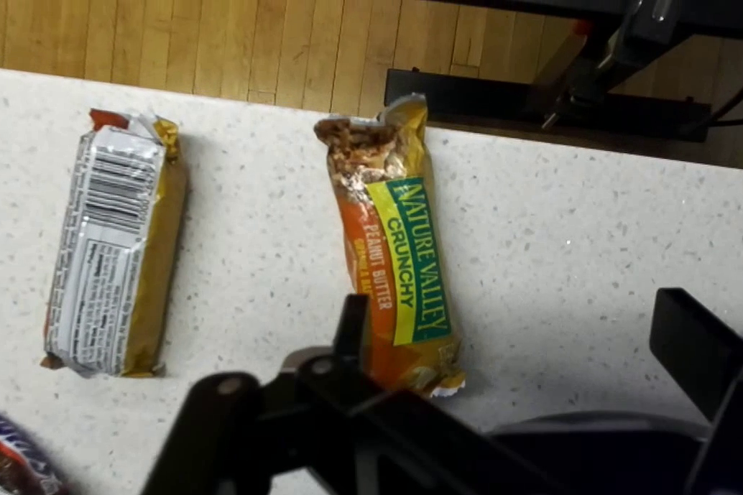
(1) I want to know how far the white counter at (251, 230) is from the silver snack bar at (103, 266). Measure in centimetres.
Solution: 6.0 centimetres
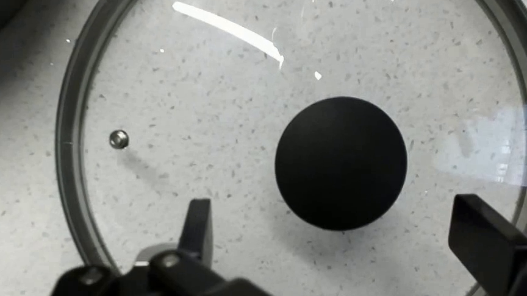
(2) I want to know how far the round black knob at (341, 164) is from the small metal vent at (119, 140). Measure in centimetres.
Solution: 11.5 centimetres
